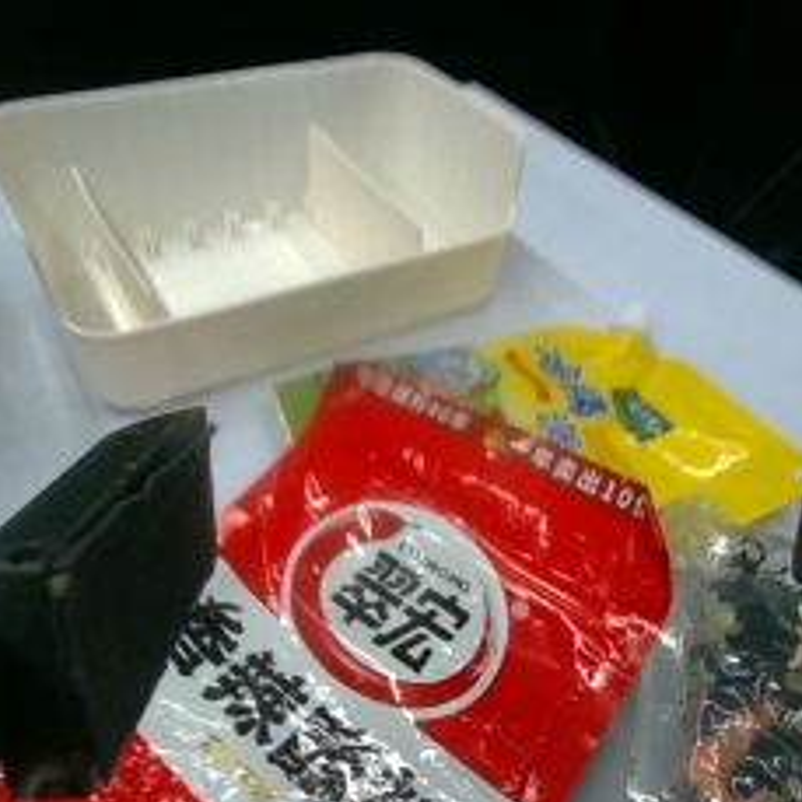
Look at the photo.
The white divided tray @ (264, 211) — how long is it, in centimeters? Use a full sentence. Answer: The length of the white divided tray @ (264, 211) is about 25.9 cm.
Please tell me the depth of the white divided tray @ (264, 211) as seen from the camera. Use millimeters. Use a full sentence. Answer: In camera coordinates, the white divided tray @ (264, 211) has a depth of 453 mm.
